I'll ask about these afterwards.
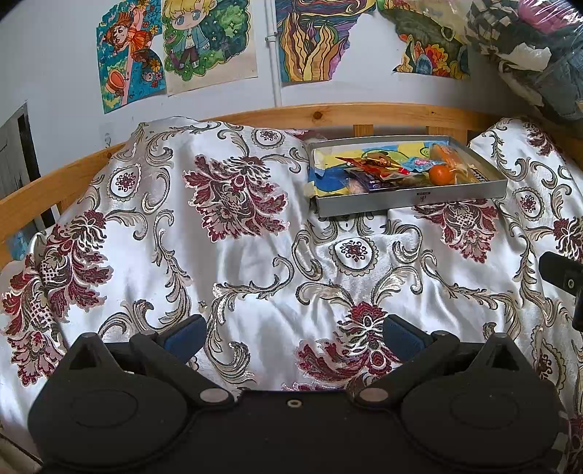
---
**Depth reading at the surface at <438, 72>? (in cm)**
53.9

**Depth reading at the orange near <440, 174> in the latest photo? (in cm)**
36.3

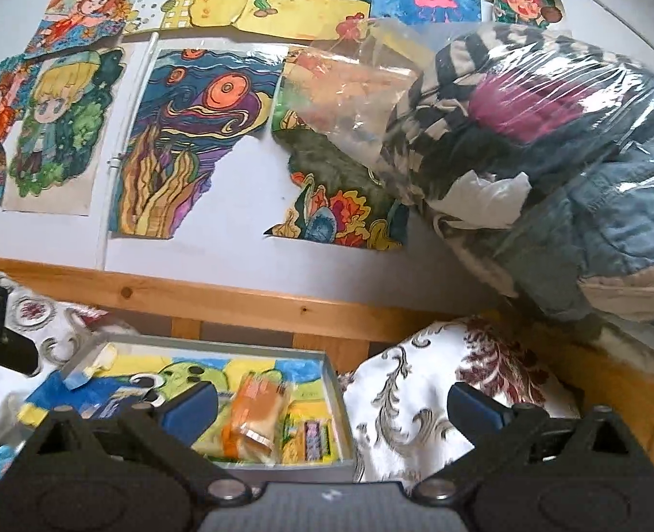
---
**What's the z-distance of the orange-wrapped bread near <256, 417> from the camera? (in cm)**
31.2

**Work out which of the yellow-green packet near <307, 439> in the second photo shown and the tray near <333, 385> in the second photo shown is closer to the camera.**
yellow-green packet

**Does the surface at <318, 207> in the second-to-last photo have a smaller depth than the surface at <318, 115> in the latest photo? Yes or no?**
yes

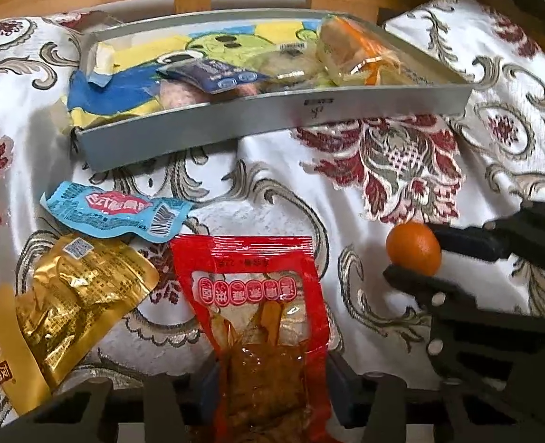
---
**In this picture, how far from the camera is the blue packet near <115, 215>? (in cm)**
19.1

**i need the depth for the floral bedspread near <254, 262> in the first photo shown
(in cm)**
32.0

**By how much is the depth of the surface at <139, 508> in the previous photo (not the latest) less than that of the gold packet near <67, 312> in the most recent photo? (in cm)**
10.4

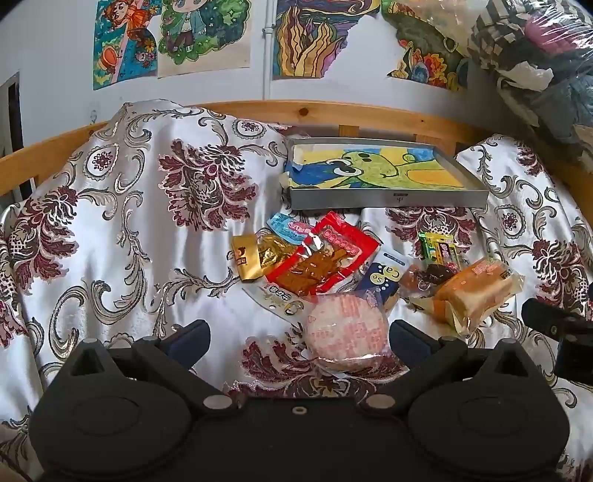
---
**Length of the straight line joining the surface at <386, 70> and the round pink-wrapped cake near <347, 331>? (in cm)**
65.3

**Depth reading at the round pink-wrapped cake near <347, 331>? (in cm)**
23.5

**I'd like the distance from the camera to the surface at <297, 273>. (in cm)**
32.2

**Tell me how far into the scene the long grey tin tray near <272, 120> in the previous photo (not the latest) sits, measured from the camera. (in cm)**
25.1

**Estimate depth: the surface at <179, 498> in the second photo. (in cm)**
4.7

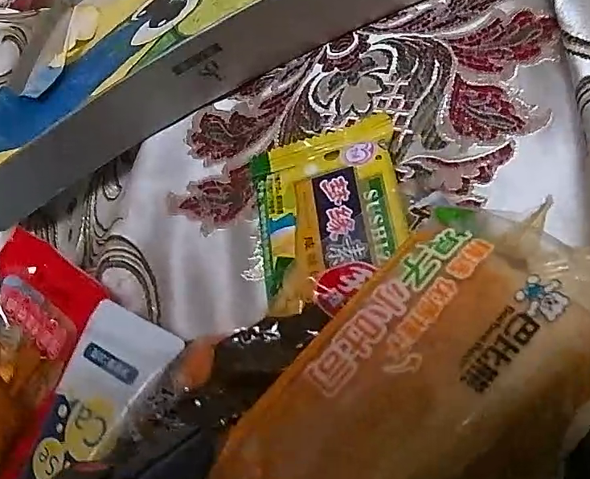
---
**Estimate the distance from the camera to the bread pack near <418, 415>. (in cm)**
11.0

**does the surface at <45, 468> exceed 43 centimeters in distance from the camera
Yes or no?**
no

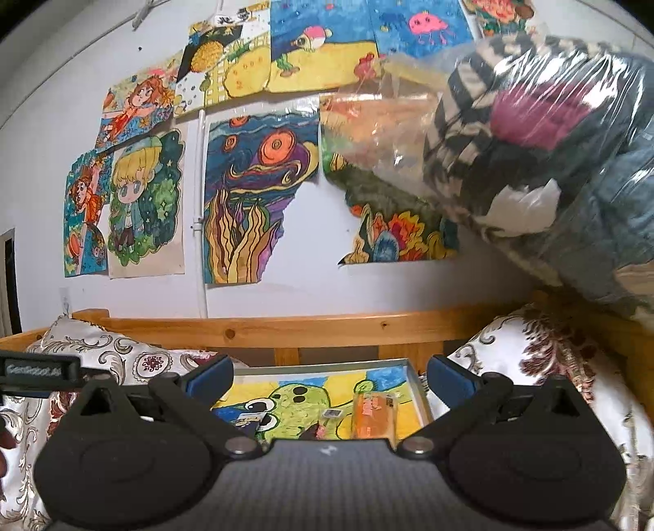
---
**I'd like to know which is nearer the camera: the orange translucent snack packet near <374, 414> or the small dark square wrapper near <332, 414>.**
orange translucent snack packet

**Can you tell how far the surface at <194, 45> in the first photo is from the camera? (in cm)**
53.4

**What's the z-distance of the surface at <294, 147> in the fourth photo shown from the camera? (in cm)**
58.0

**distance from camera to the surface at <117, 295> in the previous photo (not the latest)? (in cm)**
23.8

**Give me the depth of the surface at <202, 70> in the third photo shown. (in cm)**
24.9

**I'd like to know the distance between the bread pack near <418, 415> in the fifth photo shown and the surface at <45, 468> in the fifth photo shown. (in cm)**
14.0

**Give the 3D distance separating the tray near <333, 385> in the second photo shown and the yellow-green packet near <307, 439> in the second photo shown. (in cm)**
11.1

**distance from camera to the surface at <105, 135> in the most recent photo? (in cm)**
62.7

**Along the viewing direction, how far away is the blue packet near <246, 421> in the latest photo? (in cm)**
41.9

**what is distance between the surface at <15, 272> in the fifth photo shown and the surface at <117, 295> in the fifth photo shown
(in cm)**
6.0

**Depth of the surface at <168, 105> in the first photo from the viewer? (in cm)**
62.2

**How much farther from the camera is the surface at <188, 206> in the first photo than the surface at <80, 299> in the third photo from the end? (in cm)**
14.5

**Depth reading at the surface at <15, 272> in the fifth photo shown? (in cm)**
25.5

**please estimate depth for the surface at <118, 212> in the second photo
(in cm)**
56.1

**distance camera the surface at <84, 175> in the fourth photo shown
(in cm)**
30.4

